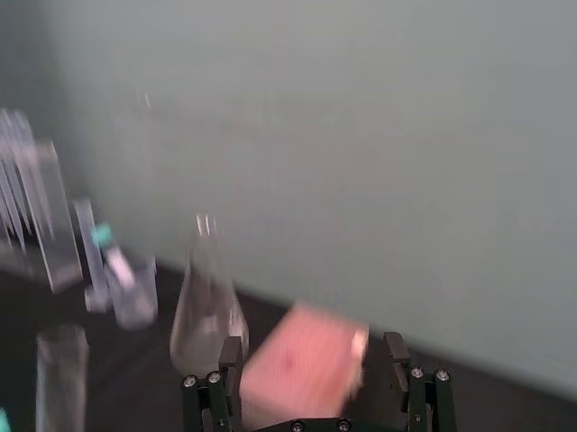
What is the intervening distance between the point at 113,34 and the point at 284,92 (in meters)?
0.434

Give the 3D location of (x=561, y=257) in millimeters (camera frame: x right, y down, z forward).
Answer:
(402, 54, 525)

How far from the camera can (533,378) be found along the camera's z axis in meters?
0.558

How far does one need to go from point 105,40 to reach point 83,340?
0.644 m

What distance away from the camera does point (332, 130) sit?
611 millimetres

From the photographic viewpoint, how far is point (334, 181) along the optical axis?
65.0 cm

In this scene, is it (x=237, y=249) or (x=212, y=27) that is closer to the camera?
(x=212, y=27)

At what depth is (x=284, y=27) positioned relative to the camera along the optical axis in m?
0.585

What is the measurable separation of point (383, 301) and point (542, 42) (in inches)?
18.49

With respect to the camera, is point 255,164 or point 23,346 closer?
point 23,346

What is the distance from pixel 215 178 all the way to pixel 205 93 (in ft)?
0.583

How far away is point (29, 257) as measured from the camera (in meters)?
0.753

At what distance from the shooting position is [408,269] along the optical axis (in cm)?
64.3

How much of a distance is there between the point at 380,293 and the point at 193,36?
1.998 feet

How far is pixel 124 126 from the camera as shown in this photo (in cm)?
84.2

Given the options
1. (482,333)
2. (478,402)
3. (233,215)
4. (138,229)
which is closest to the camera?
(478,402)

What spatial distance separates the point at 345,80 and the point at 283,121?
0.136 metres

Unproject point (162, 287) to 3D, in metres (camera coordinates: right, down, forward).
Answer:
(-0.252, 0.129, 0.691)

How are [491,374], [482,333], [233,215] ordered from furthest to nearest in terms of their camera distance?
[233,215]
[482,333]
[491,374]

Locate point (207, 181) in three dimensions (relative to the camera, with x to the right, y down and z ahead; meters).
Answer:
(-0.187, -0.090, 0.790)

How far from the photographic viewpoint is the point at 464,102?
1.644ft

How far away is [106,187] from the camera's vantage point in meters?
0.946
